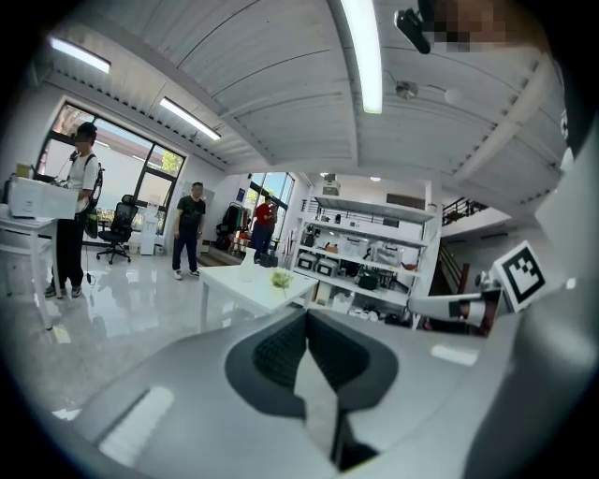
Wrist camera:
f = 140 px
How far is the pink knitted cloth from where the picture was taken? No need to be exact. pink knitted cloth not found
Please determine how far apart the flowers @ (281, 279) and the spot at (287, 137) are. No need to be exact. 256cm
